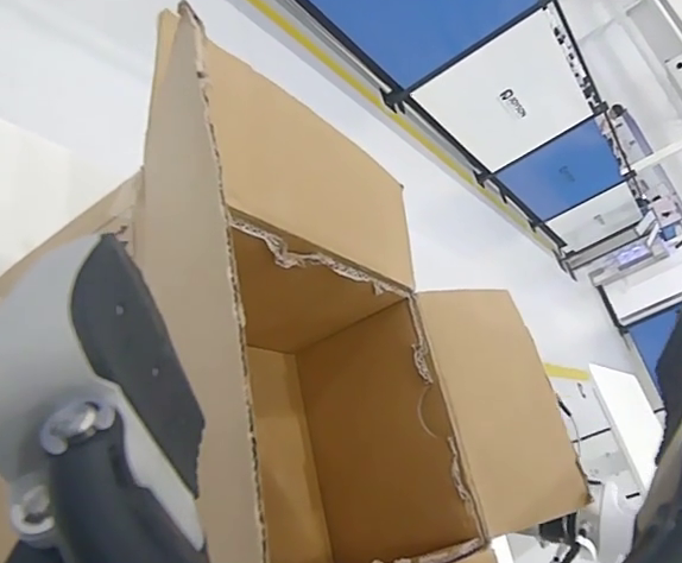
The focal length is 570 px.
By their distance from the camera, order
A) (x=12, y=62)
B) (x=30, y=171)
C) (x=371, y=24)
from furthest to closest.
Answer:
(x=371, y=24)
(x=12, y=62)
(x=30, y=171)

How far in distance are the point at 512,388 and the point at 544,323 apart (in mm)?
3648

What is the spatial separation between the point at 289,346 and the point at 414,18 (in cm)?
264.0

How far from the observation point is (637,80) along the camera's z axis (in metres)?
5.84

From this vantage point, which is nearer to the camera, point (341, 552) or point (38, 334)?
point (38, 334)

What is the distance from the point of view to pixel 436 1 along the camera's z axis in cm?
270.4

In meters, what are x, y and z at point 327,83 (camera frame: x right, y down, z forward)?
(-0.066, -0.956, 2.717)

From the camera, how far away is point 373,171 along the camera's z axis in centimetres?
54.8

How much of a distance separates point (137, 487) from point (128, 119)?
5.271 ft

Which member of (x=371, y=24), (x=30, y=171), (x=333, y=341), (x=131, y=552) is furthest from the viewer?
(x=371, y=24)

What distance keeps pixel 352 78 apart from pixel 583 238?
128.53 inches

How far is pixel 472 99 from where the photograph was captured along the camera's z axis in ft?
11.11

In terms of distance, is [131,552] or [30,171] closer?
[131,552]

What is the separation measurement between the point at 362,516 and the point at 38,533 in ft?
1.61

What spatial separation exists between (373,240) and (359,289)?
46mm

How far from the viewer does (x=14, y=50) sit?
132.0 cm

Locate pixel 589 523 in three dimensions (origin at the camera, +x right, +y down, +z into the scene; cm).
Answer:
(24.3, 23.9, 54.0)

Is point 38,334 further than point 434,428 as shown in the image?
No

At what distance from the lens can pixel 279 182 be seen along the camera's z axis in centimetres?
42.3

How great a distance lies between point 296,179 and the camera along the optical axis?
0.44 meters

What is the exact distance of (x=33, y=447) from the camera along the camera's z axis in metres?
0.09

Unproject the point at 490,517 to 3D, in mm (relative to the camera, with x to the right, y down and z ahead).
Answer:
(124, 197, 469)

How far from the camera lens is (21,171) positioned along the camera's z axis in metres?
0.46
